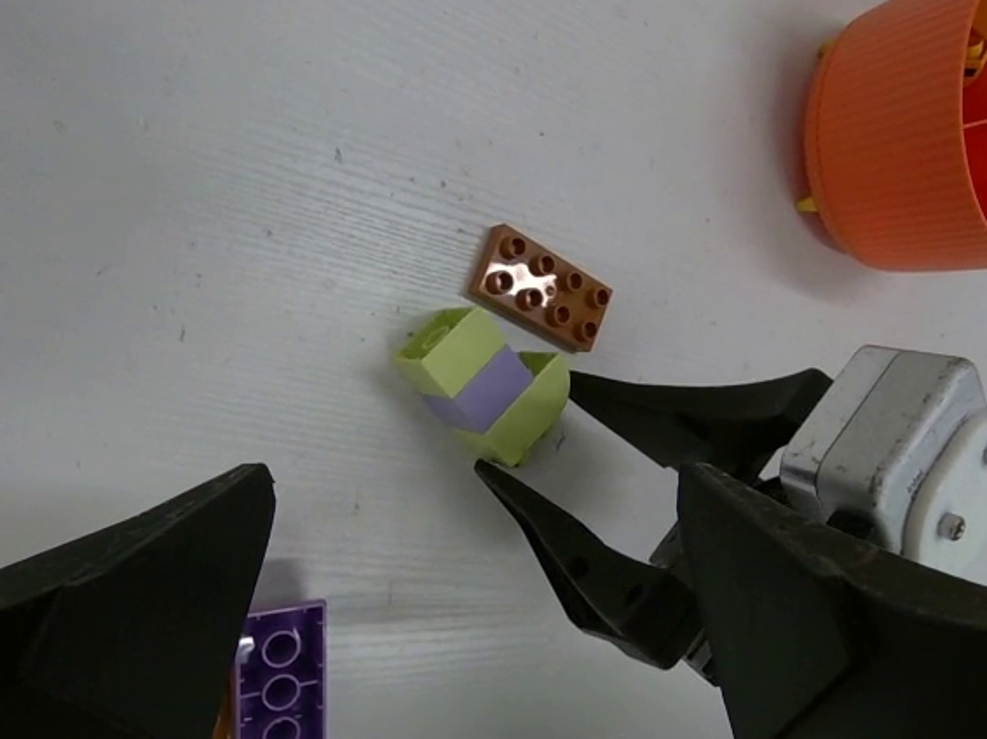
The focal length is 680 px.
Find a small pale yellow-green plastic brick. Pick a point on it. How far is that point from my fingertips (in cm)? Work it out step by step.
Where the fingertips would meet: pixel (469, 478), depth ≈ 14.9 cm
Small pale yellow-green plastic brick: pixel (454, 345), depth ≈ 25.6 cm
Forward = object depth - fingertip depth = 25.6 - 14.9 = 10.7 cm
Right of the fingertips ≈ -1.0 cm
Down from the fingertips ≈ -3.8 cm
Straight-line distance = sqrt(forward^2 + right^2 + down^2) = sqrt(10.7^2 + (-1.0)^2 + (-3.8)^2) = 11.4 cm
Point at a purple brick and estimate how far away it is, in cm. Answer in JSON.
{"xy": [279, 659], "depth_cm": 24.0}
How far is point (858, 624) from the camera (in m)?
0.074
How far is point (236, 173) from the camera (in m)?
0.239
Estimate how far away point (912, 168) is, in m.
0.311
